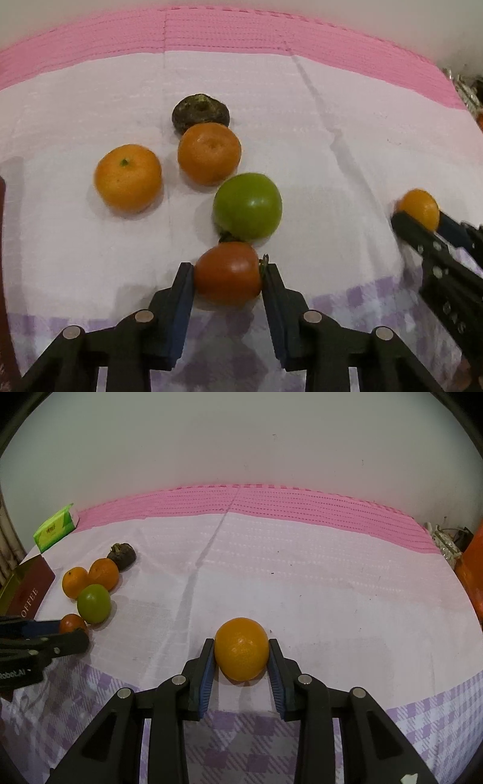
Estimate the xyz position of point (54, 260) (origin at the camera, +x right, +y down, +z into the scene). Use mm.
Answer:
(-111, 37, 112)

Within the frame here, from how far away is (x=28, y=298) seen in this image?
96mm

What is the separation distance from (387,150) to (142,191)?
0.700ft

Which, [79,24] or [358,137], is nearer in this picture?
[358,137]

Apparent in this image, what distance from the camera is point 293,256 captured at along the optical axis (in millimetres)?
142

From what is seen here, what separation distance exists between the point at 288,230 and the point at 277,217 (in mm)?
31

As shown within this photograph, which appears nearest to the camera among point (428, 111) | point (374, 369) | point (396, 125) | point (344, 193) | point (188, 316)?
point (374, 369)

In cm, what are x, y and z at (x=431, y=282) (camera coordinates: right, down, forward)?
(10.6, 4.6, 9.9)

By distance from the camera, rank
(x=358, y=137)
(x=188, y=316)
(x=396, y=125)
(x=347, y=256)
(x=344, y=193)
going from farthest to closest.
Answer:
(x=396, y=125), (x=358, y=137), (x=344, y=193), (x=347, y=256), (x=188, y=316)

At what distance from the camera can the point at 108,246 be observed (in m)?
0.12

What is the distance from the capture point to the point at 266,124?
0.616 ft

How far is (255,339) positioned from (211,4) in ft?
1.36

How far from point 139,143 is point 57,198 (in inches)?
2.76

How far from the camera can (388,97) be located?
26.0 centimetres

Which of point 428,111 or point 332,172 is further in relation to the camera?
point 428,111

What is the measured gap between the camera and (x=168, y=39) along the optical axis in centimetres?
23.2

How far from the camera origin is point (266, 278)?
10.5 cm

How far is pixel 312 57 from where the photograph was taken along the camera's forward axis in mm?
258

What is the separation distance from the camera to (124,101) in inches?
7.00

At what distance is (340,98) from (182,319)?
0.785 feet

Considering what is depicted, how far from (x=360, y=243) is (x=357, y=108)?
0.489 feet

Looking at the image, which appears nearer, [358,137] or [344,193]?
[344,193]

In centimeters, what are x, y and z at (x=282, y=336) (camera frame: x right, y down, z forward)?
(1.4, 4.7, 7.2)
